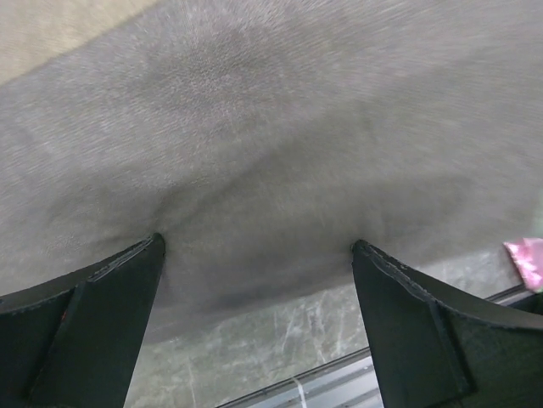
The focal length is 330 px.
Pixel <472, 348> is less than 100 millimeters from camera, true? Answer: Yes
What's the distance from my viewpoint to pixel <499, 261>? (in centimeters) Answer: Roughly 49.7 centimeters
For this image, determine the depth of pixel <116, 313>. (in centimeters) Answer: Roughly 10.5 centimeters
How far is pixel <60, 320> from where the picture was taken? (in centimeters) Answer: Roughly 7.7 centimeters
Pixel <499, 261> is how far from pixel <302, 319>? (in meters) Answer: Roughly 0.331 meters
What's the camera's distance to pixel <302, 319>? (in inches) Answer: Roughly 15.4 inches
